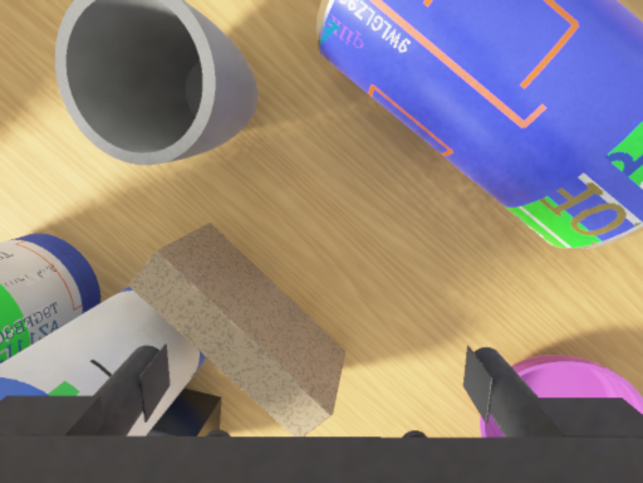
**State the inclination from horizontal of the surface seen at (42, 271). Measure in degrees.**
90

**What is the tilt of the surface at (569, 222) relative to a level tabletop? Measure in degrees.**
49

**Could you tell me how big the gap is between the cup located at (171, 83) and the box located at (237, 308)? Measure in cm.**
4

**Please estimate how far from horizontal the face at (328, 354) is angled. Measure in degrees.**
90

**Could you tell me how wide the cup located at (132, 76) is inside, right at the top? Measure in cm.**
5

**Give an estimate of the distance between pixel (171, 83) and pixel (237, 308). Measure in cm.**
11

